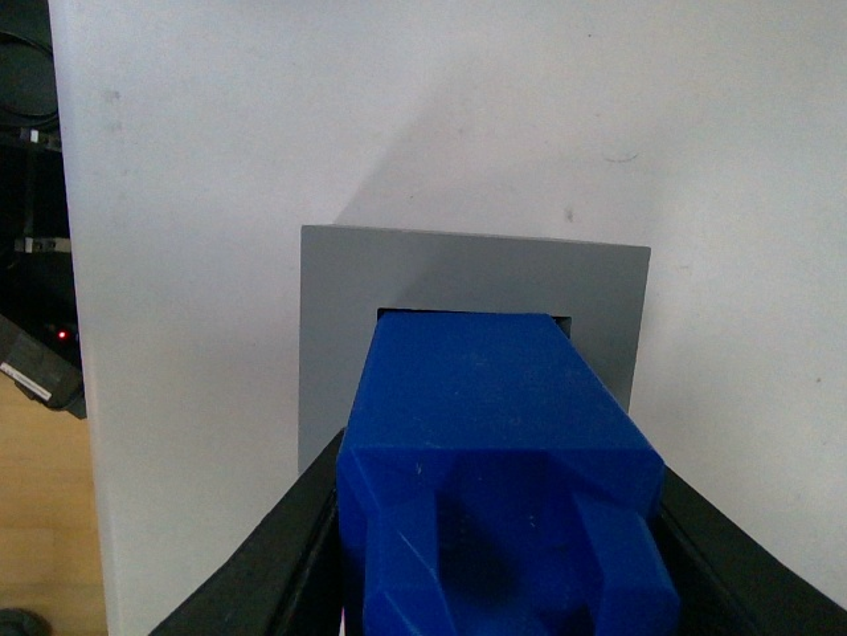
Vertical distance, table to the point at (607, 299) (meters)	0.08
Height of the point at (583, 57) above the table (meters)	0.00
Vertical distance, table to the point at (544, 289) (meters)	0.08
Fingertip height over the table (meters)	0.12
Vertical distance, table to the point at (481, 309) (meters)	0.08
